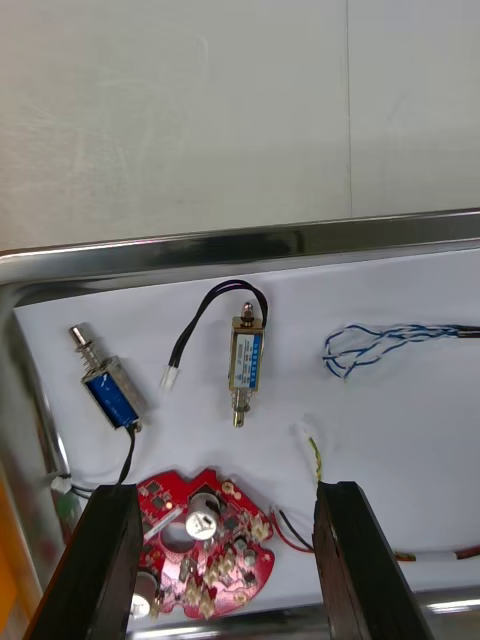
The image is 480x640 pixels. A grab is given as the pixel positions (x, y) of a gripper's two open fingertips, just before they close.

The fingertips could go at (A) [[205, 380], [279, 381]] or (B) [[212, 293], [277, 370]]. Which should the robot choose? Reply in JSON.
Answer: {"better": "A", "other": "slips"}

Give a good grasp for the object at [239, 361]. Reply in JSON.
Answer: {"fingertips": [[206, 371], [279, 372]]}

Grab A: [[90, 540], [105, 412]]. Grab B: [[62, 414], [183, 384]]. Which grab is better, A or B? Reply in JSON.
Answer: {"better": "B", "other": "finger_hits_object"}

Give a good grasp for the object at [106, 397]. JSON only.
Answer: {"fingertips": [[82, 411], [164, 393]]}

